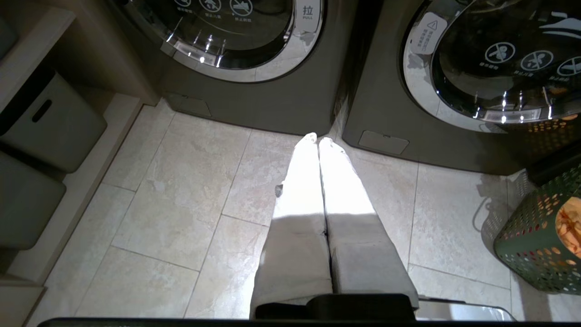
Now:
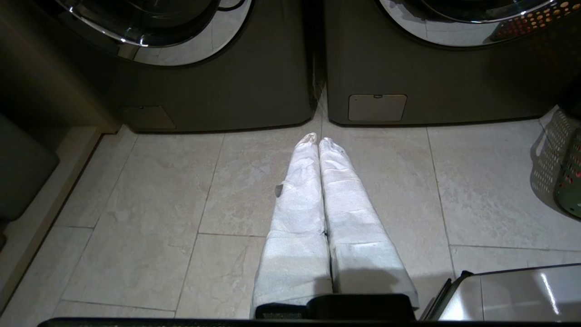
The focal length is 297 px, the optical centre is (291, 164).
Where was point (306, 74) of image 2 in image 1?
[333, 106]
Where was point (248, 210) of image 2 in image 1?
[263, 204]
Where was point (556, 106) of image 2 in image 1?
[524, 169]
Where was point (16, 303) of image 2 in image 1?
[74, 240]
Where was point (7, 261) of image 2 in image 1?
[67, 207]
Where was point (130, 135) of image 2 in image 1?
[167, 110]
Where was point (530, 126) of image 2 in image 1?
[498, 181]
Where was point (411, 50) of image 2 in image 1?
[421, 116]
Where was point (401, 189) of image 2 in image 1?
[385, 212]
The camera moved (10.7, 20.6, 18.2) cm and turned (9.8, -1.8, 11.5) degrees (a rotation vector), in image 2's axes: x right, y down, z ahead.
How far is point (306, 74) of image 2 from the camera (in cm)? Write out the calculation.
Same point in image 1: (333, 106)
Lens distortion: small
Corrected for the turn = (333, 106) rotated by (-9.8, 1.8, -11.5) degrees = (334, 149)
Parallax in y = 149 - 74 = 75 px
Pixels from centre = 149 - 164 = -15 px
Depth = (focal length * move down - pixels from centre * move ahead) / parallax = (297 * 20.6 - (-15) * 18.2) / 75 = (6118.2 - (-273)) / 75 = 6391.2 / 75 = 85.2 cm
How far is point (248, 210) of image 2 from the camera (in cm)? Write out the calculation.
Same point in image 1: (263, 204)
Lens distortion: small
Corrected for the turn = (263, 204) rotated by (-9.8, 1.8, -11.5) degrees = (285, 261)
Parallax in y = 261 - 210 = 51 px
Pixels from centre = 261 - 164 = 97 px
Depth = (focal length * move down - pixels from centre * move ahead) / parallax = (297 * 20.6 - 97 * 18.2) / 51 = (6118.2 - 1765.4) / 51 = 4352.8 / 51 = 85.3 cm
